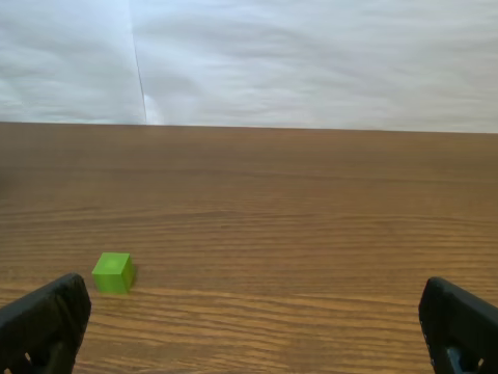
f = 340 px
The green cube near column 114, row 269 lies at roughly 297 millimeters from the camera.
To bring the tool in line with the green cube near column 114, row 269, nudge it left.
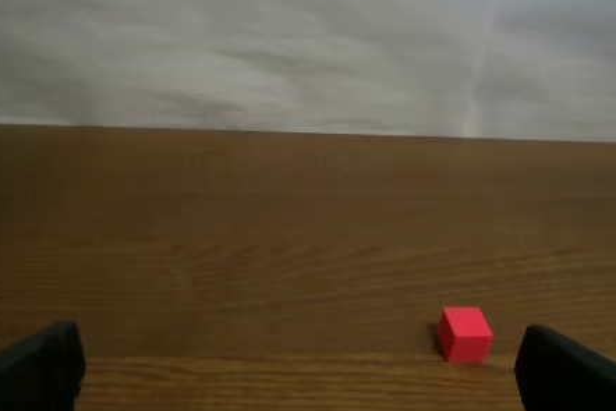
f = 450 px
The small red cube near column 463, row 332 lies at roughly 300 millimeters from the camera.
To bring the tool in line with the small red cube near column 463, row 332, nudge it right.
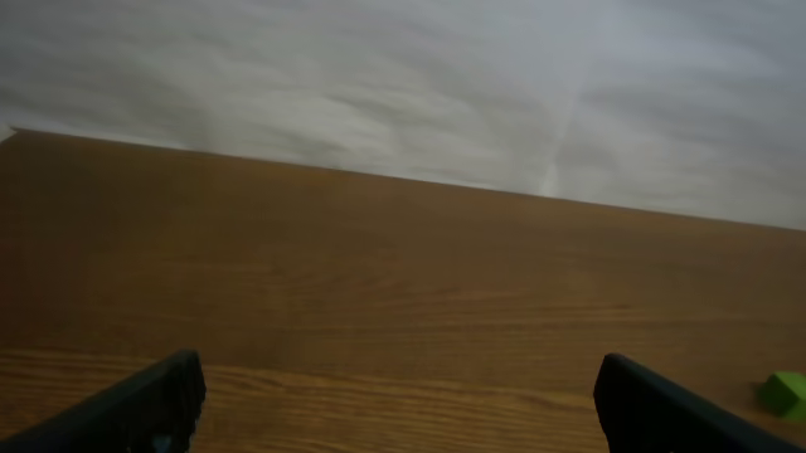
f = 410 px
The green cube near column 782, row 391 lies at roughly 330 millimeters from the camera.
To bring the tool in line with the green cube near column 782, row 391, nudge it right.
